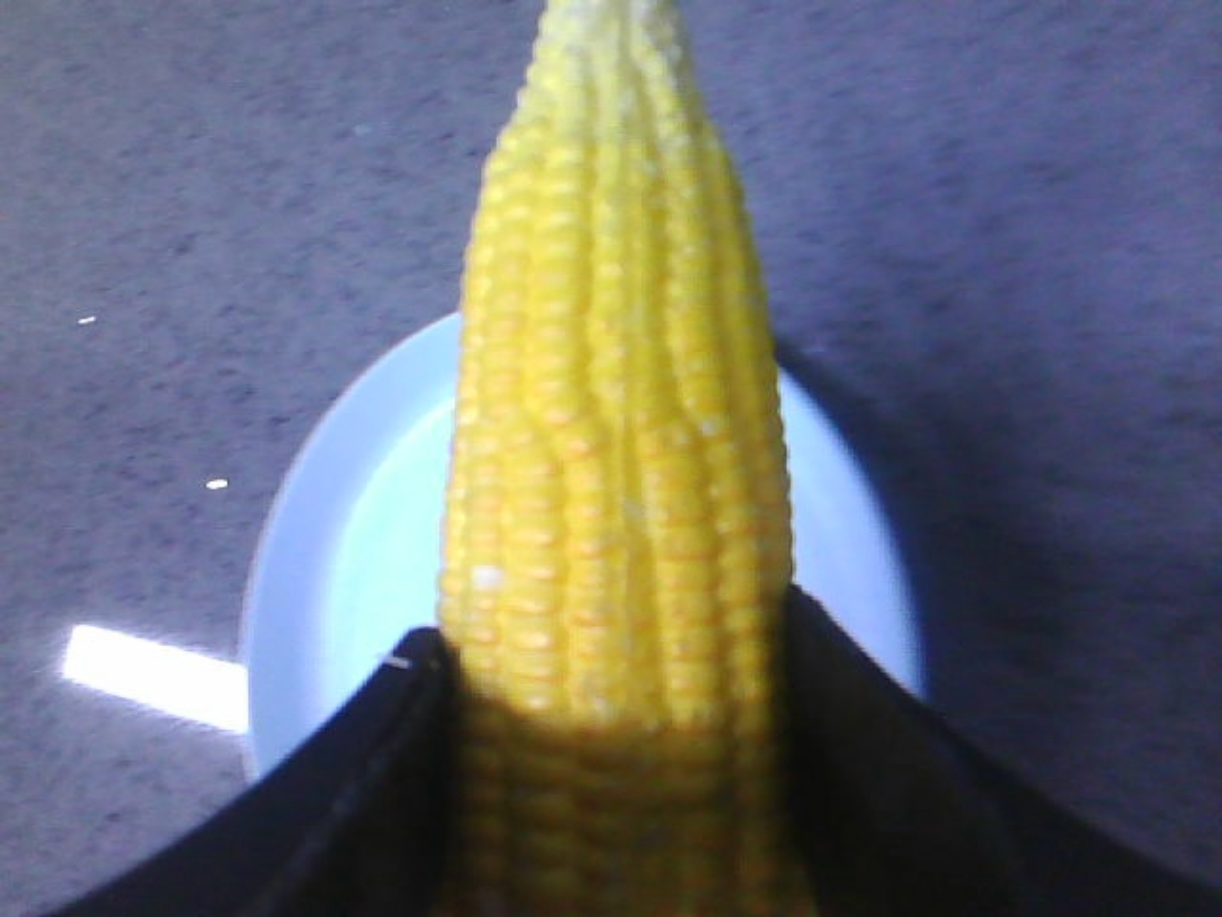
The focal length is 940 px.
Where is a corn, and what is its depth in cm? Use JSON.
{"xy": [617, 572], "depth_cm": 9.3}
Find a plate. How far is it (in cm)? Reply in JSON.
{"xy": [350, 545], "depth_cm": 27.7}
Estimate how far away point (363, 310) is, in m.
0.307
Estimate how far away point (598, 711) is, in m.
0.089
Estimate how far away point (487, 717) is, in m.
0.092
